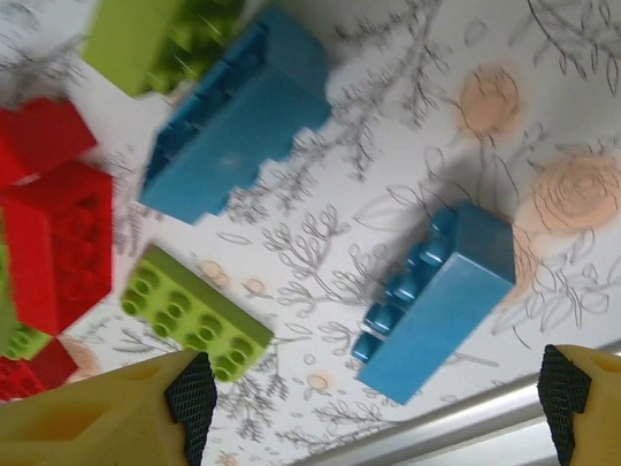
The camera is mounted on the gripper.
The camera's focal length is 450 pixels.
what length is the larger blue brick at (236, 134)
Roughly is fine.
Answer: 7 cm
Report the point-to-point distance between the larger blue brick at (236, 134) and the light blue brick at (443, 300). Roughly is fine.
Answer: 7 cm
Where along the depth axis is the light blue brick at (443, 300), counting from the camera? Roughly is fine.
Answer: 13 cm
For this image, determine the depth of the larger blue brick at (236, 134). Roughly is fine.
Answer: 12 cm
